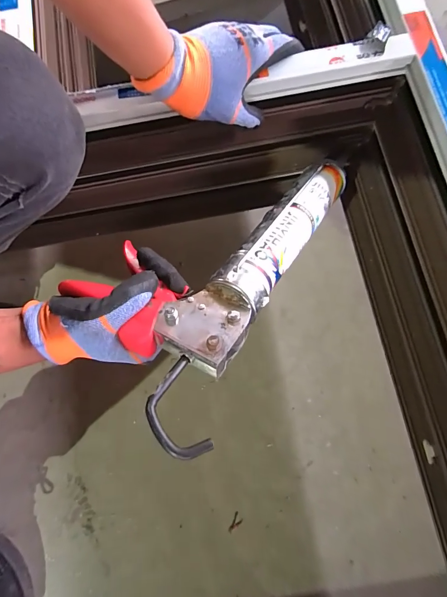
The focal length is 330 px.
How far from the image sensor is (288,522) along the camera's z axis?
0.50 meters

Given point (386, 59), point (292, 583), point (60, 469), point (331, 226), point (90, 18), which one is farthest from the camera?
point (331, 226)

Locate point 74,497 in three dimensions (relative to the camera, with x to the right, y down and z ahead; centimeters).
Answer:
(-24.3, 32.5, 51.4)

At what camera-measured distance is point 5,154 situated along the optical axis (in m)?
0.23

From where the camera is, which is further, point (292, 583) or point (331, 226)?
point (331, 226)

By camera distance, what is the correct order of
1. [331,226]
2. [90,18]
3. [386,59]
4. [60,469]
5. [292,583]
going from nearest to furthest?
1. [90,18]
2. [386,59]
3. [292,583]
4. [60,469]
5. [331,226]

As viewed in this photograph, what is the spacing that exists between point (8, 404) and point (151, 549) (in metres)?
0.34

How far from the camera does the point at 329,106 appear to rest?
1.325 feet

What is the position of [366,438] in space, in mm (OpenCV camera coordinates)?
(224, 222, 523)

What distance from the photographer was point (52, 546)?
0.50 metres

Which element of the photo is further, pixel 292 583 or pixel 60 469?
pixel 60 469

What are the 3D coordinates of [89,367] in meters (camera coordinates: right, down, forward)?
(-0.238, 0.123, 0.569)

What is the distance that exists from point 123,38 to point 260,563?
0.65 meters

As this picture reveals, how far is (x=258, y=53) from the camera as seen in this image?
32.1 centimetres

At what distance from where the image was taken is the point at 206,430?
53.7 cm

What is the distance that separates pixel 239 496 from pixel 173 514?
0.11 m

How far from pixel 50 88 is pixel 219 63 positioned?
0.504 ft

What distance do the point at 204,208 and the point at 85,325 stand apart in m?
0.33

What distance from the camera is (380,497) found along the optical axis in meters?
0.51

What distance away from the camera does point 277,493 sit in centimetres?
51.2

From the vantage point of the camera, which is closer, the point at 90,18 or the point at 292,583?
the point at 90,18

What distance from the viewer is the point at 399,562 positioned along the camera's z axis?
0.48 metres

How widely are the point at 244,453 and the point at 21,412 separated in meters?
0.39
